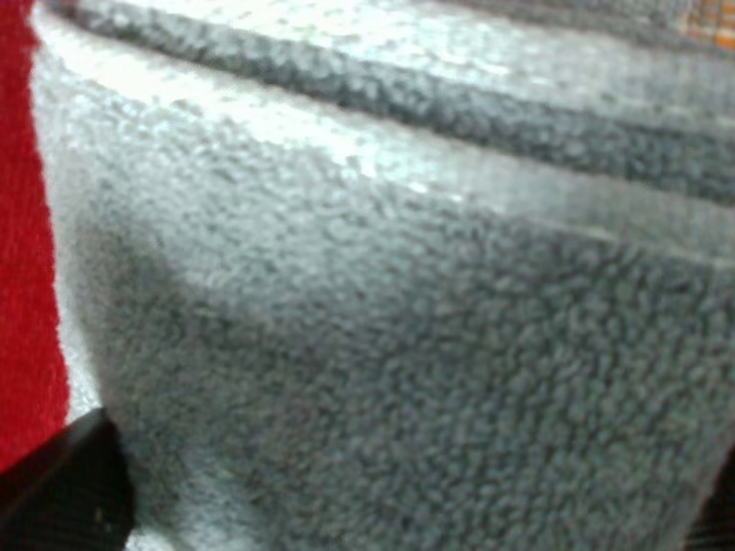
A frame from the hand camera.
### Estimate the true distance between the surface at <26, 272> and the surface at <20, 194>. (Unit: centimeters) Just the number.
2.0

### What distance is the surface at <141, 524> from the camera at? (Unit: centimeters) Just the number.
10.5

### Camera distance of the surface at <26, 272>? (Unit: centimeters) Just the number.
16.9

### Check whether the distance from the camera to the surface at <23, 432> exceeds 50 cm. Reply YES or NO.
NO.

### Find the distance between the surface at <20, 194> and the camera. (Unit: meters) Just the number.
0.161

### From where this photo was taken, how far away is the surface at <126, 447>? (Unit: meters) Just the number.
0.102

